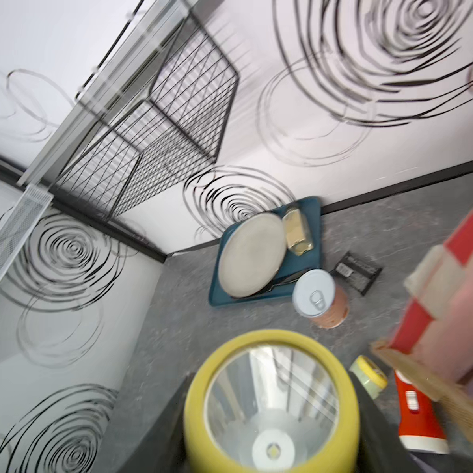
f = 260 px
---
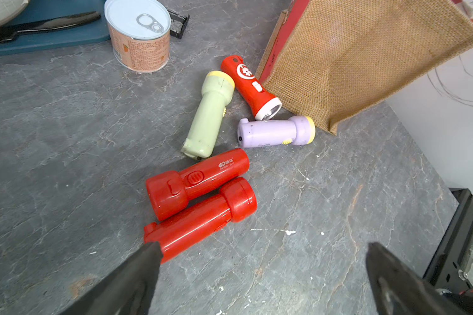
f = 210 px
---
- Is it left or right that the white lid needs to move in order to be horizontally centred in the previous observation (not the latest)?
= left
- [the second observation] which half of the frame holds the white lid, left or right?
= left
